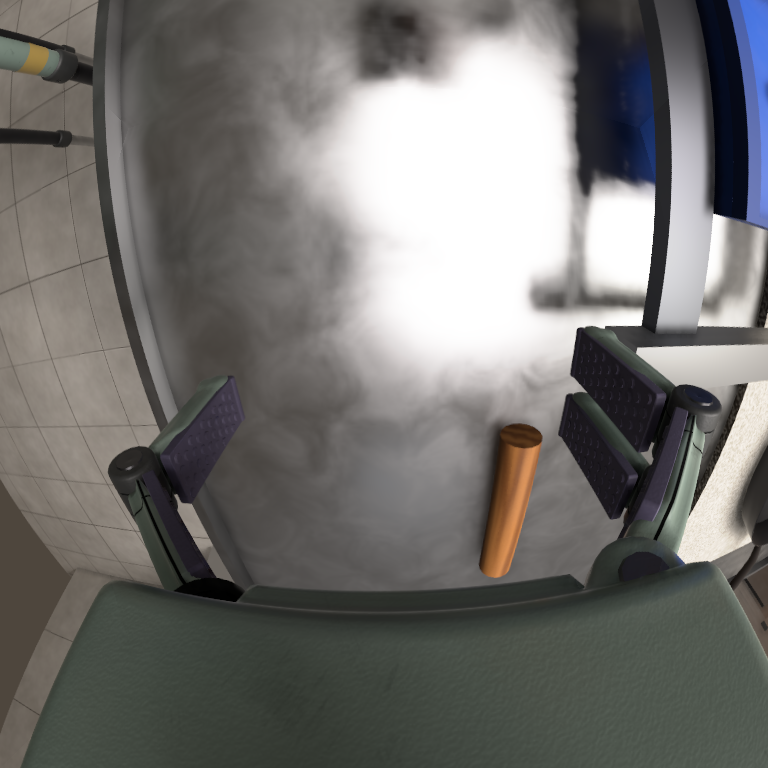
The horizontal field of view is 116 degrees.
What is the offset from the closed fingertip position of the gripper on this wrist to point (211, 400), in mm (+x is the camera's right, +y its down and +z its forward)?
(-62, 3, -17)

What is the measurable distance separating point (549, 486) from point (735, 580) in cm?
55.4

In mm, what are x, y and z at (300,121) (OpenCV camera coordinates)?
(-54, -170, 200)

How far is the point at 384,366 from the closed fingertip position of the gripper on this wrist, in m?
0.153

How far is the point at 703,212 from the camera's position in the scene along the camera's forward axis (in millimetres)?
152

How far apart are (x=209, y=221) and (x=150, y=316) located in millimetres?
91

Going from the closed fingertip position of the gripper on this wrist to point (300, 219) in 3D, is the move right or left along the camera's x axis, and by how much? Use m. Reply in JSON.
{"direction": "left", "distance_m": 0.062}

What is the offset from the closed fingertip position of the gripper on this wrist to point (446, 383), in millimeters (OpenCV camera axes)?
(41, -3, 160)

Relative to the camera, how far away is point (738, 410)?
0.300 meters

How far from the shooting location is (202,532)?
5.444ft

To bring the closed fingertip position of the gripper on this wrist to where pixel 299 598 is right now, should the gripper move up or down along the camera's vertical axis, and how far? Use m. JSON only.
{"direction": "down", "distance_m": 0.024}

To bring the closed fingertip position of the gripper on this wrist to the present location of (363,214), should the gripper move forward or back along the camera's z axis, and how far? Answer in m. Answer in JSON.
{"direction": "forward", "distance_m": 0.101}

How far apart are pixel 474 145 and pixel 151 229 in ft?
0.770

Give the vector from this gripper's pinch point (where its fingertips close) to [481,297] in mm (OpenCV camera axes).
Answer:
(63, -64, 129)

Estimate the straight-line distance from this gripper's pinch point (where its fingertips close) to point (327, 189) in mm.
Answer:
164

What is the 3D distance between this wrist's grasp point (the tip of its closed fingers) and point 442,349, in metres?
0.154

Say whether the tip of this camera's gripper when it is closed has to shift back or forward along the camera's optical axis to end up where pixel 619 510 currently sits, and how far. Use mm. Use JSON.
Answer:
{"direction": "back", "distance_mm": 37}

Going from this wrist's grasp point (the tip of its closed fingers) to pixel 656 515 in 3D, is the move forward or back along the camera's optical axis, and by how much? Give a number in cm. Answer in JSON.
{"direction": "back", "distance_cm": 8.3}

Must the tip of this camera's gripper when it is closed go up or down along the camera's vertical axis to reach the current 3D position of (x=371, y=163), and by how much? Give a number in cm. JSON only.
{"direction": "up", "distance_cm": 14.4}

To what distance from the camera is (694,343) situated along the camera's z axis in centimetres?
17.3
